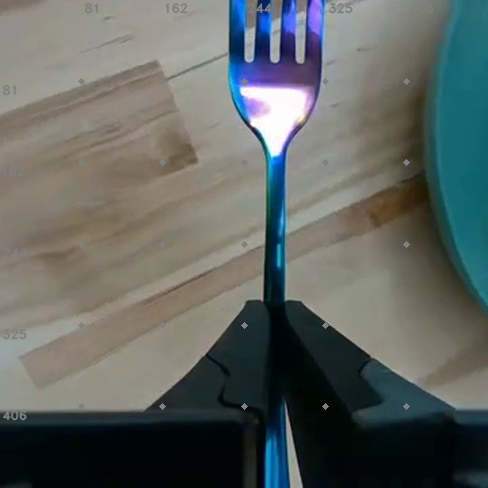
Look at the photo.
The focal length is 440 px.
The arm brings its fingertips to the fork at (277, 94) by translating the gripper 0.1 cm to the left, 5.4 cm up and 1.8 cm forward.
